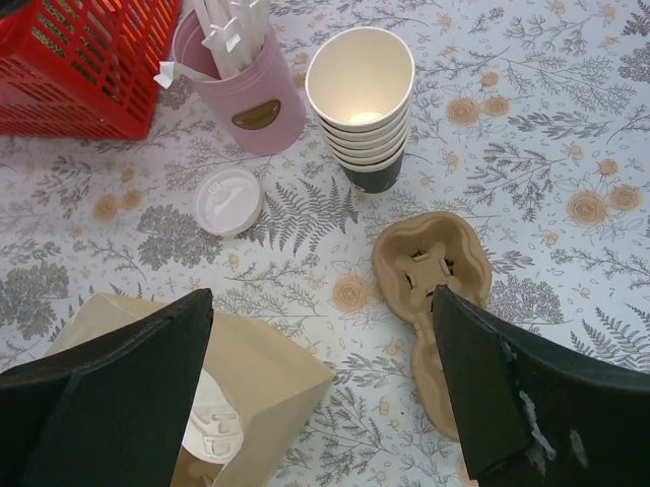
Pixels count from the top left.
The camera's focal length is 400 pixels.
the pink cup L-R distance from jaws: left by 72 mm
the brown pulp cup carrier ahead of fingertips along the gripper's pointing direction: 195 mm
the brown pulp cup carrier L/R of the jaws: right
distance from fingertips to the small white lid located at (229, 197): 392 mm
